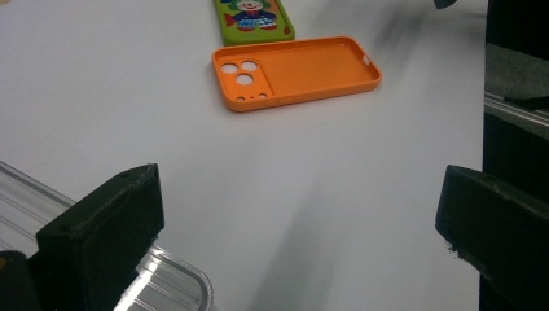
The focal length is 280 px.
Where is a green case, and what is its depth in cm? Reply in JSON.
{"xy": [254, 21], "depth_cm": 30.1}
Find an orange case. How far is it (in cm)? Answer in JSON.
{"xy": [279, 74], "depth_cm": 26.8}
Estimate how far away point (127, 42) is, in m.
0.28
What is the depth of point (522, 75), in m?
1.34
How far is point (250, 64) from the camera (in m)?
0.28
